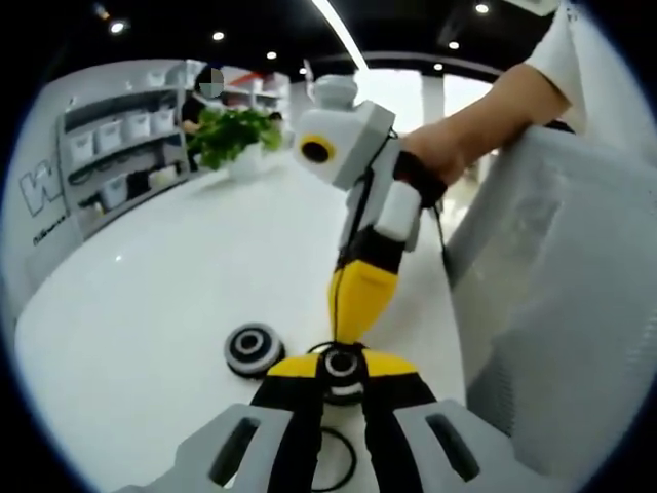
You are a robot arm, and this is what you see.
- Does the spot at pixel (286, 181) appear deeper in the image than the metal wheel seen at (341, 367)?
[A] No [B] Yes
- B
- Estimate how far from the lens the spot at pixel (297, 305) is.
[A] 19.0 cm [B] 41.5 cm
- A
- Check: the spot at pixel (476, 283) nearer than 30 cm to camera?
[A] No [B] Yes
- B
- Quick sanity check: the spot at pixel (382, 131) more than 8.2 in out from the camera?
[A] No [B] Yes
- A
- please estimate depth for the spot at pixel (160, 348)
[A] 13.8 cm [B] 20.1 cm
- A
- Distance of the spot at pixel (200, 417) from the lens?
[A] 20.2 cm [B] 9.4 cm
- B
